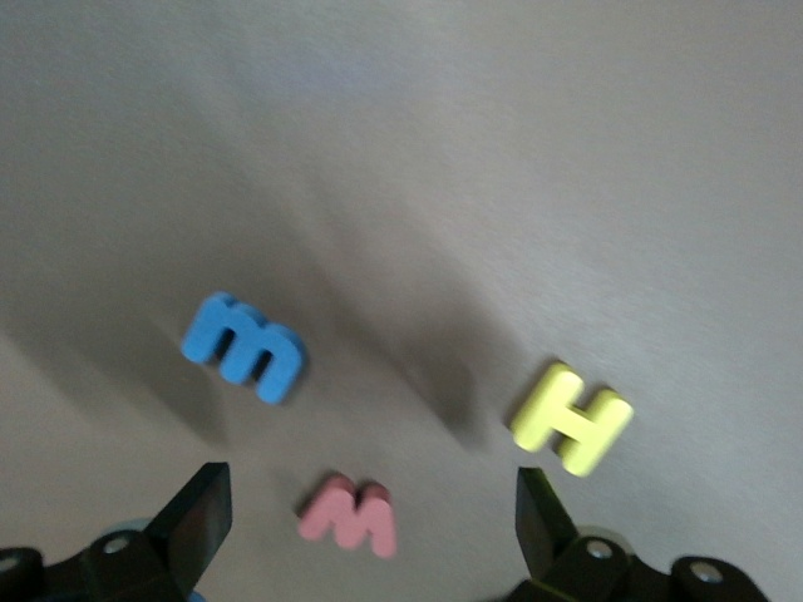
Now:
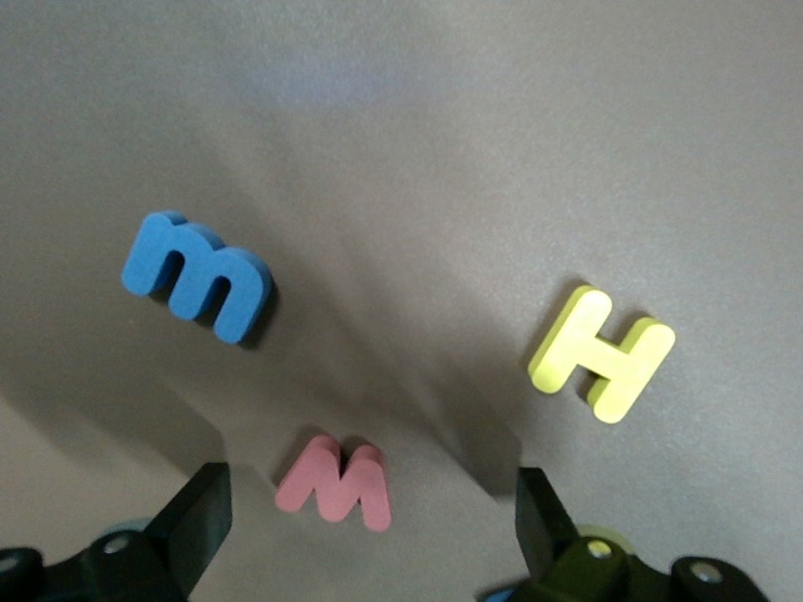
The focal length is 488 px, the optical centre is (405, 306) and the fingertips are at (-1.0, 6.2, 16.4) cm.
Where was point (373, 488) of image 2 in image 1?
[382, 522]
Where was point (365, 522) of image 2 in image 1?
[374, 550]
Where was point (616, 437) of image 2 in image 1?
[584, 486]
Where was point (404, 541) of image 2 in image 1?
[406, 566]
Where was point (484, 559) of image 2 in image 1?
[471, 582]
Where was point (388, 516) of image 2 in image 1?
[393, 545]
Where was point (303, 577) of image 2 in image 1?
[317, 594]
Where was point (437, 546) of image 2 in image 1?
[433, 570]
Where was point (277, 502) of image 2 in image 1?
[300, 531]
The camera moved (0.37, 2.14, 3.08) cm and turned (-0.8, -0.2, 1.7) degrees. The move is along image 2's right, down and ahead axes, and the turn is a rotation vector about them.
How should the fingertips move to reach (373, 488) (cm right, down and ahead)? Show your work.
Match in image 1: (382, 522)
Lens distortion: small
With the camera's turn undone = (382, 522) rotated by (0.8, 0.2, -1.7) degrees = (390, 514)
Shift in y = 514 - 488 = 26 px
Pixels from centre = 514 - 306 = 208 px
Depth = (focal length · move down - pixels from centre · move ahead) / shift = (488 · 2.14 - 208 · 3.08) / 26 = (1044.32 - 640.64) / 26 = 403.68 / 26 = 15.5 cm
Right of the camera = (x - centre x) · depth / focal length = (373 - 405) · 15.5 / 488 = -1.0 cm
Down from the camera = (y - centre y) · depth / focal length = (488 - 306) · 15.5 / 488 = 5.8 cm
Offset = (right, down, depth) - fingertips = (-1.0, 5.8, 15.5) - (-1.0, 6.2, 16.4) = (0.0, -0.4, -0.9) cm
If I closed now, would that point be between the fingertips? yes
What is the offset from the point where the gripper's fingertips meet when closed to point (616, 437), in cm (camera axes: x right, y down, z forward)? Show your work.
Match in image 1: (584, 486)
Lens distortion: small
With the camera's turn undone = (584, 486) rotated by (0.8, 0.2, -1.7) degrees = (590, 473)
Shift in y = 473 - 437 = 36 px
Pixels from centre = 473 - 306 = 167 px
Depth = (focal length · move down - pixels from centre · move ahead) / shift = (488 · 2.14 - 167 · 3.08) / 36 = (1044.32 - 514.36) / 36 = 529.96 / 36 = 14.7 cm
Right of the camera = (x - centre x) · depth / focal length = (616 - 405) · 14.7 / 488 = 6.4 cm
Down from the camera = (y - centre y) · depth / focal length = (437 - 306) · 14.7 / 488 = 3.9 cm
Offset = (right, down, depth) - fingertips = (6.4, 3.9, 14.7) - (-1.0, 6.2, 16.4) = (7.4, -2.3, -1.7) cm
If I closed now, would that point be between the fingertips? no
